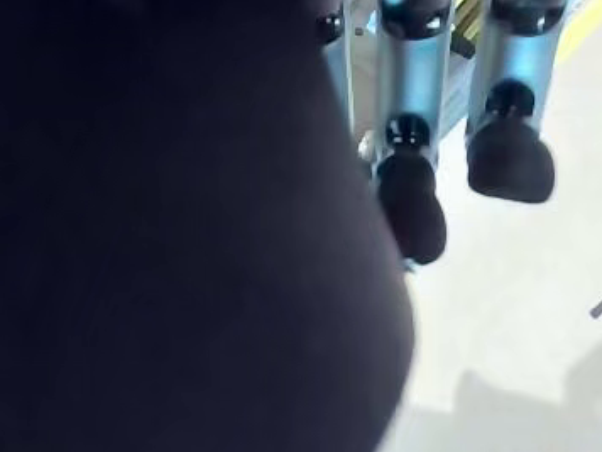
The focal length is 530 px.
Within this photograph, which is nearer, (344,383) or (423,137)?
(344,383)

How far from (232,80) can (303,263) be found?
0.023 m

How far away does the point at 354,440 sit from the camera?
0.067 metres

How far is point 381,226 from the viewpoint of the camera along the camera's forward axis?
76 mm

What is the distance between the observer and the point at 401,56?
12.6 cm

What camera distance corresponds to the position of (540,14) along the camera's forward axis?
0.109 m

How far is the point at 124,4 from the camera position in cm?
5.5

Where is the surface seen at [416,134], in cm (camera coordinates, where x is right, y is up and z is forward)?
(2.9, 2.3, 13.5)

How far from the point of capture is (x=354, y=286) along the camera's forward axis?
0.068 metres

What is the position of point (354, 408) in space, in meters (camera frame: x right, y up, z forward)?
(0.007, -0.023, 0.067)

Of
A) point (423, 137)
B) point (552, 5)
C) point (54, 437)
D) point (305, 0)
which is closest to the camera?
point (54, 437)

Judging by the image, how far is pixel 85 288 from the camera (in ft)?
0.168

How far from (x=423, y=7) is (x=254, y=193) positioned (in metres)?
0.070

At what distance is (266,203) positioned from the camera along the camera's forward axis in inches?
2.44

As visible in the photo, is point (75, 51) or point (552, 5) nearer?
point (75, 51)

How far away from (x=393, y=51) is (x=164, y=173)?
0.086m

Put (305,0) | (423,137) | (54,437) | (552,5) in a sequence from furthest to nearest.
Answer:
(423,137)
(552,5)
(305,0)
(54,437)

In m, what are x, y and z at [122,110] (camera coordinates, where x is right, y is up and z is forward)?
(-0.018, 0.012, 0.055)

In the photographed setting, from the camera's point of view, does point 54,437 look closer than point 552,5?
Yes

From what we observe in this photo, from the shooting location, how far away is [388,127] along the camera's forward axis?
136mm

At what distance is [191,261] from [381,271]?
2.8 centimetres

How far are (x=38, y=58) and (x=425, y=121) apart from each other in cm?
10.1

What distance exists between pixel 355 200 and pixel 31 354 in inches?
1.64
